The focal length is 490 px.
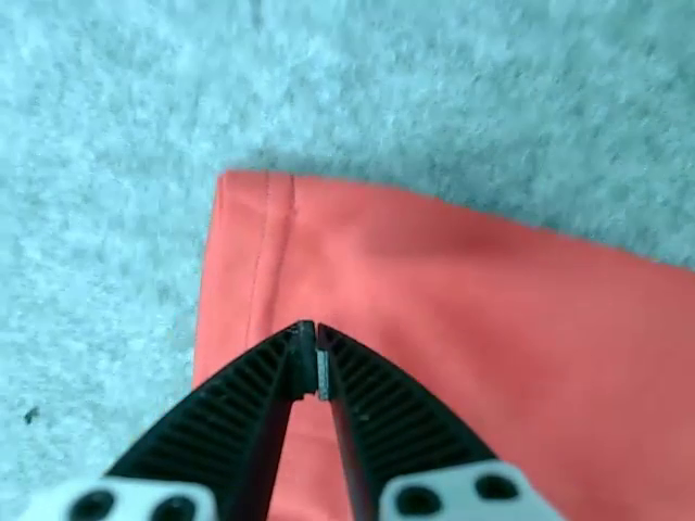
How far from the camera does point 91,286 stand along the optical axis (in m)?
0.155

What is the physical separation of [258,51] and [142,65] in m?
0.030

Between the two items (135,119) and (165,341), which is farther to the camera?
(165,341)

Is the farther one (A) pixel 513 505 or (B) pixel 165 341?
(B) pixel 165 341

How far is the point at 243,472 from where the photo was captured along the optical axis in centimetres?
8.0

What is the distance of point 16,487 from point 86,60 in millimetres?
177

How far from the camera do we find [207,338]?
16.2 cm

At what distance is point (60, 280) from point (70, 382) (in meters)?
0.042

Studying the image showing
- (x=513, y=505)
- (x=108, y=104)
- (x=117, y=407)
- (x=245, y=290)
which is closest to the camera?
(x=513, y=505)

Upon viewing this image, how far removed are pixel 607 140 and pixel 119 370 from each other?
0.168 metres

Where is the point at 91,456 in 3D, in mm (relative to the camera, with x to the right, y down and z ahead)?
(-94, 78, 191)

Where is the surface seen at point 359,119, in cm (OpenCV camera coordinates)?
(0.7, -3.6, 13.2)

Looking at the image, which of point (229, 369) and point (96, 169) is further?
point (96, 169)

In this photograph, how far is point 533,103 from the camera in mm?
131

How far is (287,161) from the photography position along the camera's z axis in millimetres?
137

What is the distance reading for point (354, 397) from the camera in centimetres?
9.7

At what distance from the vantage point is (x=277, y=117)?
132 mm

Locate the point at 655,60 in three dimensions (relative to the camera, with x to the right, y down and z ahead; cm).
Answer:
(8.2, -5.0, 12.6)

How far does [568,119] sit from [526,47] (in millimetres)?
23

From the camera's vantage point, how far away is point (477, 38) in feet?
0.405

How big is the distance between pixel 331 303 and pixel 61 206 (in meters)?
0.083

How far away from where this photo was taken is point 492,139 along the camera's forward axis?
5.32 inches

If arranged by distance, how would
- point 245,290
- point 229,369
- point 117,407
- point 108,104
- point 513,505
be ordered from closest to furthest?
1. point 513,505
2. point 229,369
3. point 108,104
4. point 245,290
5. point 117,407
